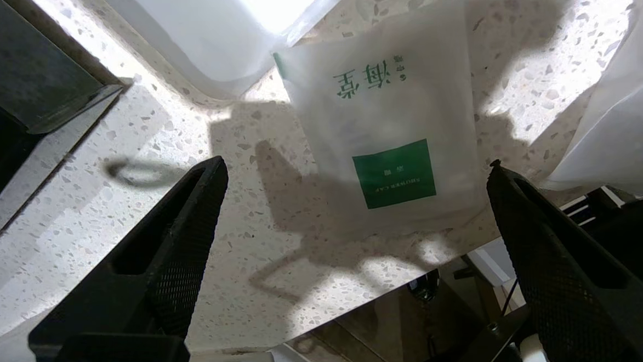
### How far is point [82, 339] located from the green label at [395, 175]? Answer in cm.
11.3 cm.

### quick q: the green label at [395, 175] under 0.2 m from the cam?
Yes.

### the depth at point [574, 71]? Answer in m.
0.129 m.

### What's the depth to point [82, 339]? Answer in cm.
6.5 cm.

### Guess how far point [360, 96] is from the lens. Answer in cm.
12.7 cm.

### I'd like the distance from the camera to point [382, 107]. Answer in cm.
12.9 cm.

